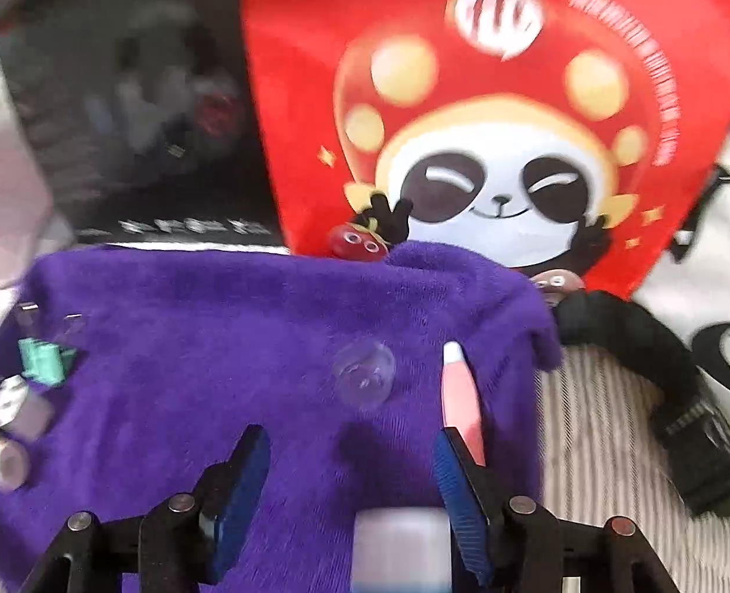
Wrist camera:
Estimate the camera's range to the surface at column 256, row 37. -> approx. 12.1 centimetres
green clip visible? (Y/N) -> Y
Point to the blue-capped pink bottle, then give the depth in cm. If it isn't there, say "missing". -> missing
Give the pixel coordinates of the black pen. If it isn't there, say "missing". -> missing
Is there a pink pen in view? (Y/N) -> Y
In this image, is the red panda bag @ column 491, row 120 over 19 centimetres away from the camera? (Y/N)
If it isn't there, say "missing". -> N
